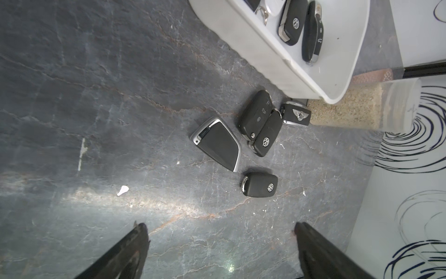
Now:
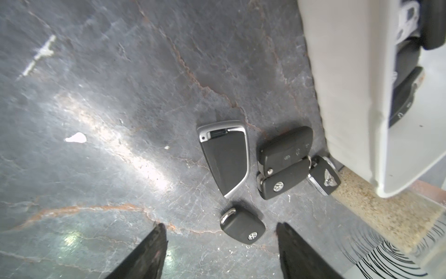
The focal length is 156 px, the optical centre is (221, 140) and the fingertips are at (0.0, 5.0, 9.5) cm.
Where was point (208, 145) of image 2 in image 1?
[202, 143]
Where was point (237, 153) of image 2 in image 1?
[224, 137]
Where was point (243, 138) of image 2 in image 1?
[222, 126]
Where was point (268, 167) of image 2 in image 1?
[250, 134]
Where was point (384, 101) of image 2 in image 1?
[280, 52]
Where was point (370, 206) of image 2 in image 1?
[337, 113]
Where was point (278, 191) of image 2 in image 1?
[268, 145]
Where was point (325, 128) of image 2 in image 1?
[273, 83]
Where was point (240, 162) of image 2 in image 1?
[230, 142]
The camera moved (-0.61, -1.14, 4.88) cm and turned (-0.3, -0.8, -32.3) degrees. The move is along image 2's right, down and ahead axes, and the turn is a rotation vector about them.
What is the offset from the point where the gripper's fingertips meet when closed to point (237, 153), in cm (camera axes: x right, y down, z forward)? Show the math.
Match in image 1: (224, 137)
Lens distortion: small
Without the rotation = (224, 137) rotated by (0.3, 0.8, 32.3) degrees = (227, 139)
Parallax in y = 139 - 153 = -14 px
Pixels from centre = 139 - 140 = -1 px
Depth = (focal length × move down - pixels from centre × move ahead) / parallax = (156 × (-1.14) - (-1) × 4.88) / (-14) = (-177.84 - (-4.88)) / (-14) = -172.96 / (-14) = 12.4 cm
Right of the camera = (x - centre x) × depth / focal length = (237 - 221) × 12.4 / 156 = 1.3 cm
Down from the camera = (y - centre y) × depth / focal length = (153 - 140) × 12.4 / 156 = 1.0 cm
From the fingertips = (right, down, depth) - fingertips = (1.3, 1.0, 12.4) - (0.0, 5.0, 9.5) = (1.3, -4.0, 2.9) cm
If I closed now, would that point be between the fingertips? no
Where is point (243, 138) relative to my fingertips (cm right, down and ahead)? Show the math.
Match in image 1: (222, 126)
Lens distortion: small
Without the rotation = (222, 126) rotated by (0.3, 0.8, 32.3) degrees = (232, 129)
Parallax in x = 232 - 243 = -11 px
Pixels from centre = 232 - 221 = 11 px
Depth = (focal length × move right - pixels from centre × move ahead) / parallax = (156 × (-0.61) - 11 × 4.88) / (-11) = (-95.16 - 53.68) / (-11) = -148.84 / (-11) = 13.5 cm
Right of the camera = (x - centre x) × depth / focal length = (243 - 221) × 13.5 / 156 = 1.9 cm
Down from the camera = (y - centre y) × depth / focal length = (138 - 140) × 13.5 / 156 = -0.2 cm
From the fingertips = (right, down, depth) - fingertips = (1.9, -0.2, 13.5) - (0.0, 5.0, 9.5) = (1.9, -5.2, 4.0) cm
If I closed now, would that point be between the fingertips? no
